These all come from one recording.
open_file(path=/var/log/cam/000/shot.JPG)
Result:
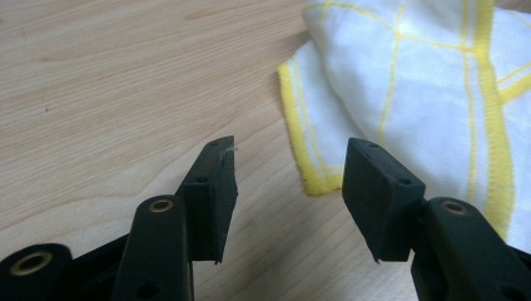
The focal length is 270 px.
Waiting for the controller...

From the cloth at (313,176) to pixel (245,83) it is 0.069m.
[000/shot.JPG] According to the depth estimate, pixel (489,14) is 0.143m from the camera.
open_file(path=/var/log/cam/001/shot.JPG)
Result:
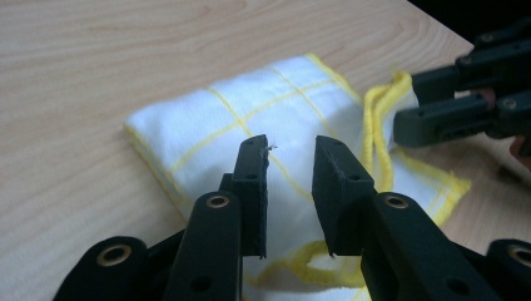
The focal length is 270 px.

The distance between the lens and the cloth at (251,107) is 0.144m.
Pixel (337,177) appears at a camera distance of 0.077m.
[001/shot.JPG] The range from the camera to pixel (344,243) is 0.078m.
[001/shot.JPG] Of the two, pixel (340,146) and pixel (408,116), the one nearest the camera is pixel (340,146).
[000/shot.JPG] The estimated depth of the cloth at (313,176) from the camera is 0.131m.
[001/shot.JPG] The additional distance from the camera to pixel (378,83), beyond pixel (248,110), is 0.098m.
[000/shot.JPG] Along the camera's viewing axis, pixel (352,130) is 0.146m out.
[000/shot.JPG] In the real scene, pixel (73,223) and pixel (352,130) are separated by 0.140m, point to point.
